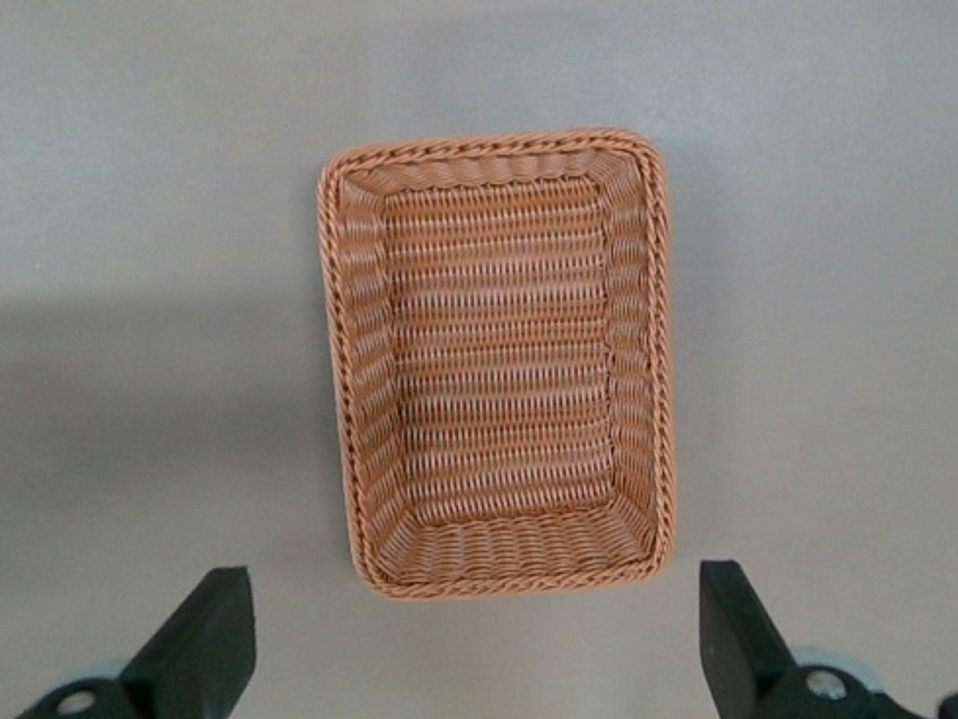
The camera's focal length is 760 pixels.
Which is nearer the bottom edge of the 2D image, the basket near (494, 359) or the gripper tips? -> the gripper tips
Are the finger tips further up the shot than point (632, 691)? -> yes
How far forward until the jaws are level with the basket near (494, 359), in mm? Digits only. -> 428
